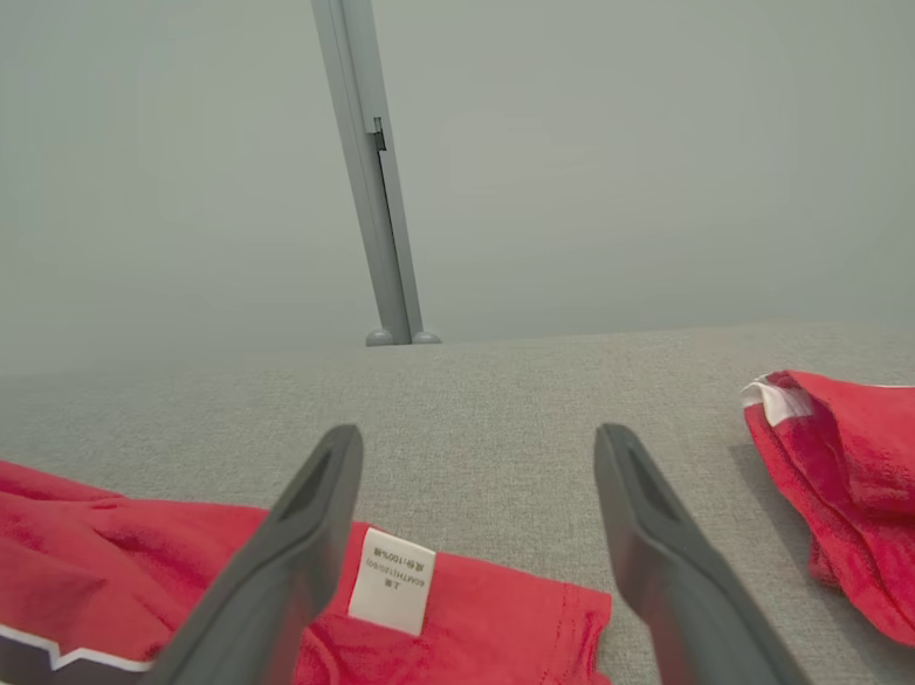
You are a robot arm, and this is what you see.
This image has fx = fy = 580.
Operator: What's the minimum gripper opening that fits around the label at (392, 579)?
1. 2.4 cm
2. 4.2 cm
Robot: 1.
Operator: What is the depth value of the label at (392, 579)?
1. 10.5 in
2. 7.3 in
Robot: 2.
